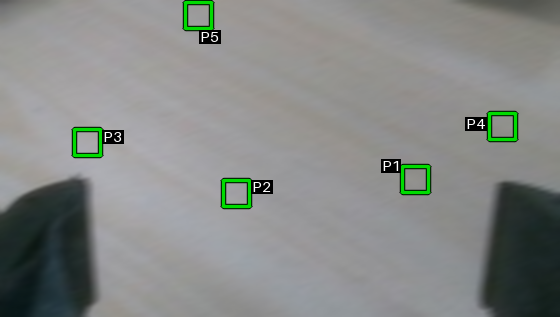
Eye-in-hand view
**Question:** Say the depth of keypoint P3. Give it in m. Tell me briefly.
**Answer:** It's about 0.158 metres away.

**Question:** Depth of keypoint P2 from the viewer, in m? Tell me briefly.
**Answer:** Somewhere near 0.148 metres.

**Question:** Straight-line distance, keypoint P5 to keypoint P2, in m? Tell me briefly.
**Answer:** About 0.063 metres.

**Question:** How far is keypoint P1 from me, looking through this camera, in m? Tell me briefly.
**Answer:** Roughly 0.149 metres from the viewpoint.

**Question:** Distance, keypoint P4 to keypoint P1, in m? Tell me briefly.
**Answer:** About 0.028 metres.

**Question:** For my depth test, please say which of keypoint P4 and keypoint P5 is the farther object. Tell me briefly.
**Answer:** Keypoint P5 sits farther back.

